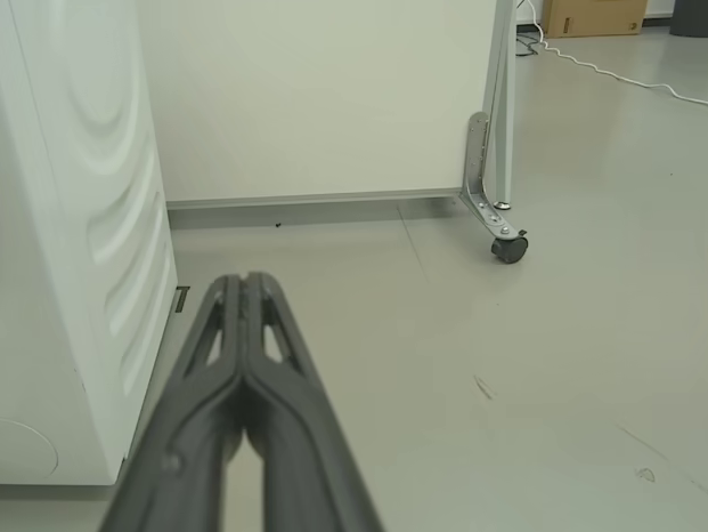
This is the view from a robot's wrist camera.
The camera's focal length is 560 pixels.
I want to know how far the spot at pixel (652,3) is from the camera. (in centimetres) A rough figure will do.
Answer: approximately 334 centimeters
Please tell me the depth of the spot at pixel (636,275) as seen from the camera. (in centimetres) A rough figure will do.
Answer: approximately 107 centimeters
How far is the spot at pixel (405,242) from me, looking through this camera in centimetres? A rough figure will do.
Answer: approximately 115 centimeters
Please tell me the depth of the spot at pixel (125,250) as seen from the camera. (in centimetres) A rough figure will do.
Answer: approximately 64 centimeters
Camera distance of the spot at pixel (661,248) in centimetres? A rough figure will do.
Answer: approximately 115 centimeters
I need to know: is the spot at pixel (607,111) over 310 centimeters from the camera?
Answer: no
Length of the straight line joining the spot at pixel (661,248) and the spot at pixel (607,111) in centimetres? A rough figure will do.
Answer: approximately 92 centimeters
